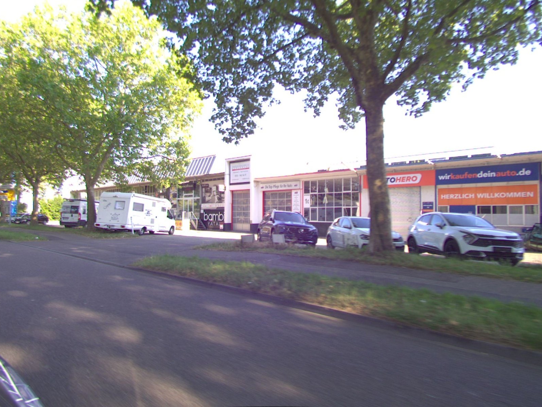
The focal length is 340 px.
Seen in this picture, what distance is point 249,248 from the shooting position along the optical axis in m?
11.7

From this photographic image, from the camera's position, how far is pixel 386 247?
9153mm

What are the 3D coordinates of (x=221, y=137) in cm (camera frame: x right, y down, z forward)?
(-197, -254, 1339)

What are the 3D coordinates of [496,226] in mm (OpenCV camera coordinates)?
(6352, 627, 9514)

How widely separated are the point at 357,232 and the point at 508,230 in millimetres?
4283

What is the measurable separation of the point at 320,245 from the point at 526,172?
49.2 ft

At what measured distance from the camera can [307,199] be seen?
2922 centimetres

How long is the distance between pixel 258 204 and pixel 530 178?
2119 cm

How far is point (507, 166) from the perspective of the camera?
19.5 meters

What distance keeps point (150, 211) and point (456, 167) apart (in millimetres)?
20609

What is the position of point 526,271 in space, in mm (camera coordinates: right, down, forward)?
(5132, 1325, 6777)

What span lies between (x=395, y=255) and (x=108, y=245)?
1262 cm

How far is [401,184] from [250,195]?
14315 mm

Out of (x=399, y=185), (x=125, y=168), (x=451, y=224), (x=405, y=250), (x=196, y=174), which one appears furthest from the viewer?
(x=196, y=174)

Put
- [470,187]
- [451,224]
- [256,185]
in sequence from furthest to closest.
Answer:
1. [256,185]
2. [470,187]
3. [451,224]

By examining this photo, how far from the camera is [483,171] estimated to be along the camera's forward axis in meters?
20.3

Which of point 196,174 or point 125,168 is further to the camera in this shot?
point 196,174

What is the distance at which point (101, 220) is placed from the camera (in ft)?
72.0

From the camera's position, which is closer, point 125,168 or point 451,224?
point 451,224

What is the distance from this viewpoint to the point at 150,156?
82.6 ft

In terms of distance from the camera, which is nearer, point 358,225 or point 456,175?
point 358,225

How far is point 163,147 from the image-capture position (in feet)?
79.6

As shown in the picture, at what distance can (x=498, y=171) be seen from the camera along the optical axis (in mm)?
19873
